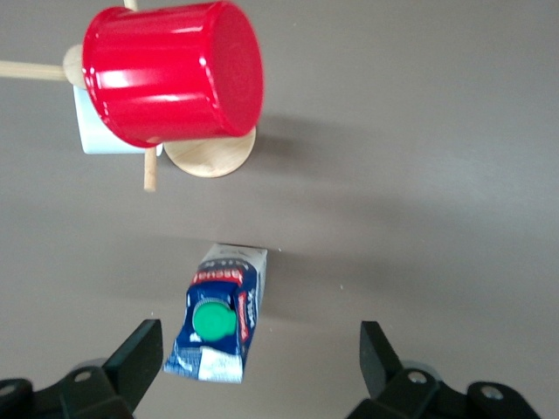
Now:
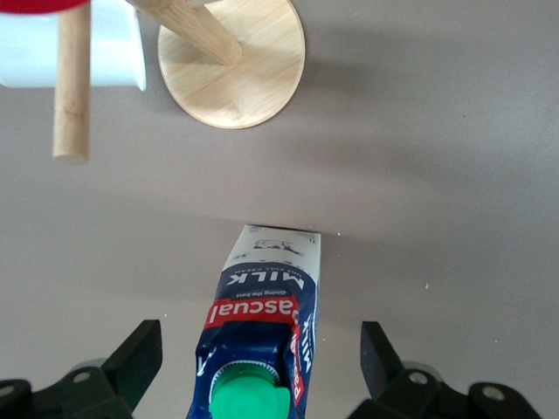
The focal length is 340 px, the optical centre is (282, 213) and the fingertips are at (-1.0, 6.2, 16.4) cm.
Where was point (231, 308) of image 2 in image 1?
[205, 275]
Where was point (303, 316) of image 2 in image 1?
[247, 286]
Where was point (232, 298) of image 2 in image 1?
[206, 272]
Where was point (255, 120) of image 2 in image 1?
[223, 172]
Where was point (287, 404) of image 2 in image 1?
[234, 322]
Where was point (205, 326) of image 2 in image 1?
[191, 284]
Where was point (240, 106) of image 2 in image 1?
[213, 163]
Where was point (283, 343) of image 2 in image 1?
[233, 291]
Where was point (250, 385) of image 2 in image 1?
[215, 310]
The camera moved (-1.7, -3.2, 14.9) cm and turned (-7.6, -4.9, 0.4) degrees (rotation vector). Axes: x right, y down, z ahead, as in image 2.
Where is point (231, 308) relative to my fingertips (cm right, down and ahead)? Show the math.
Match in image 1: (205, 275)
Lens distortion: small
Without the rotation = (205, 275) rotated by (7.6, 4.9, -0.4) degrees = (236, 229)
Disparity in y = 229 - 308 = -79 px
Pixels from centre = 229 - 213 = 16 px
Depth = (focal length · move down - pixels from centre · move ahead) / disparity = (340 · (-3.2) - 16 · 14.9) / (-79) = (-1088 - 238.4) / (-79) = -1326.4 / (-79) = 16.8 cm
Right of the camera = (x - centre x) · depth / focal length = (231 - 282) · 16.8 / 340 = -2.5 cm
Down from the camera = (y - centre y) · depth / focal length = (308 - 213) · 16.8 / 340 = 4.7 cm
From the fingertips = (right, down, depth) - fingertips = (-2.5, 4.7, 16.8) - (-1.0, 6.2, 16.4) = (-1.5, -1.5, 0.4) cm
Would the fingertips close on that exact spot? maybe
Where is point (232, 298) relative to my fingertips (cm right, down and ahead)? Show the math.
Match in image 1: (206, 272)
Lens distortion: small
Without the rotation = (206, 272) rotated by (7.6, 4.9, -0.4) degrees = (237, 226)
Disparity in y = 226 - 298 = -72 px
Pixels from centre = 226 - 213 = 13 px
Depth = (focal length · move down - pixels from centre · move ahead) / disparity = (340 · (-3.2) - 13 · 14.9) / (-72) = (-1088 - 193.7) / (-72) = -1281.7 / (-72) = 17.8 cm
Right of the camera = (x - centre x) · depth / focal length = (232 - 282) · 17.8 / 340 = -2.6 cm
Down from the camera = (y - centre y) · depth / focal length = (298 - 213) · 17.8 / 340 = 4.5 cm
From the fingertips = (right, down, depth) - fingertips = (-2.6, 4.5, 17.8) - (-1.0, 6.2, 16.4) = (-1.6, -1.7, 1.4) cm
Would the fingertips close on that exact spot? no
